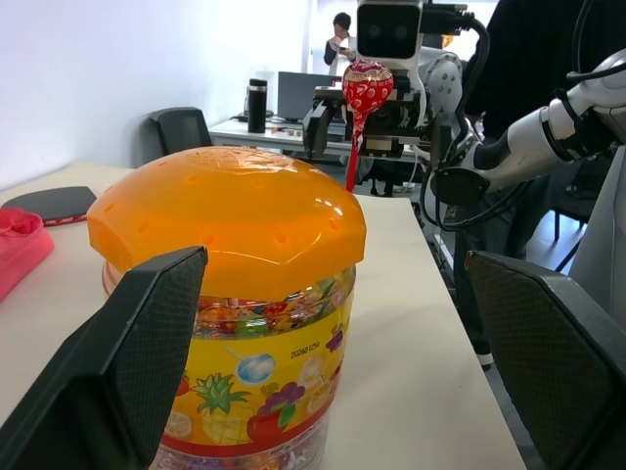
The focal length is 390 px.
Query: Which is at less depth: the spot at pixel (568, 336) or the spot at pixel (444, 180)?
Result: The spot at pixel (568, 336)
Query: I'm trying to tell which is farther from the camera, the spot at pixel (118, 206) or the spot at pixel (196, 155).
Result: The spot at pixel (196, 155)
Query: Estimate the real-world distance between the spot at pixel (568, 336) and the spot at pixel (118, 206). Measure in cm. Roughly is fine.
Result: Approx. 15 cm
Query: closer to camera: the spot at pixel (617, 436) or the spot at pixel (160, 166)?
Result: The spot at pixel (617, 436)
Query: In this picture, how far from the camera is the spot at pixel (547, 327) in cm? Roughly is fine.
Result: Approx. 7 cm
